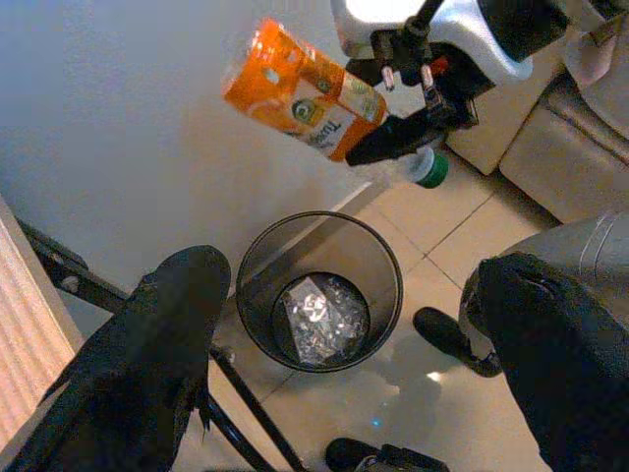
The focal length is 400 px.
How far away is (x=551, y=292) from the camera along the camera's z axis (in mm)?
76

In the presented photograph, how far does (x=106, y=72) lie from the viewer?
31.2 centimetres

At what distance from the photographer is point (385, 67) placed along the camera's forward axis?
6.38 inches

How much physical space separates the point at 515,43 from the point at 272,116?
129 mm

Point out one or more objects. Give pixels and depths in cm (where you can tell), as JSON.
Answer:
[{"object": "green cap", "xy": [429, 170], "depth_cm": 29.1}, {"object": "bin", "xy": [257, 268]}]

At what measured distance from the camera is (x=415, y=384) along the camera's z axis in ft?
2.598

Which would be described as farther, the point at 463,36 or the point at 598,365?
the point at 463,36

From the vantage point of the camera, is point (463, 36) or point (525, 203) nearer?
point (463, 36)

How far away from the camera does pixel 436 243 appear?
0.891m

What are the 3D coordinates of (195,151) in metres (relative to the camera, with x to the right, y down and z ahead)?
(-0.135, -0.096, 0.442)

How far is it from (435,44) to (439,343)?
698 millimetres

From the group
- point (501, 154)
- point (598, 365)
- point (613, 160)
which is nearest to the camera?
point (598, 365)

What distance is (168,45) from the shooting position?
13.07 inches

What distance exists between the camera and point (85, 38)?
284 mm

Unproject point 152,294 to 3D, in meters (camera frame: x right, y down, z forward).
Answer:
(-0.030, 0.010, 0.074)

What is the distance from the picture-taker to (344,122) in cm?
24.5

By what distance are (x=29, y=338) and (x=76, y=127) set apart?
225 mm

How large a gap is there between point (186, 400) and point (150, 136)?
36.5cm
